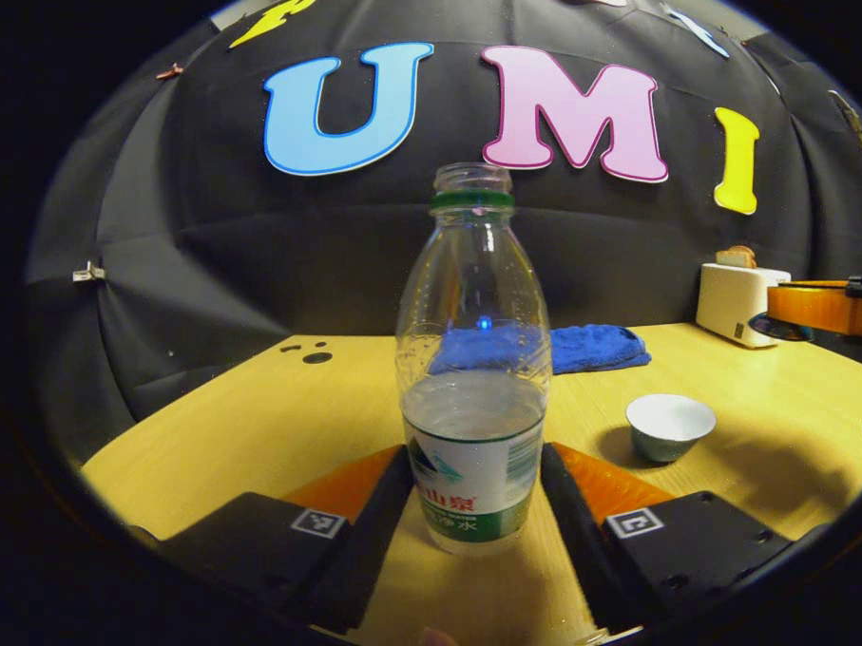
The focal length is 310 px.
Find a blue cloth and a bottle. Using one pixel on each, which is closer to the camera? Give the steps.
Blue cloth: pixel (589, 348), depth ≈ 41.5 cm
Bottle: pixel (475, 367), depth ≈ 9.4 cm
Depths: 9.4 < 41.5
Answer: bottle
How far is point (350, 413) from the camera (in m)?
0.282
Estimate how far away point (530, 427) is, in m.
0.099
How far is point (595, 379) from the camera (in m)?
0.353
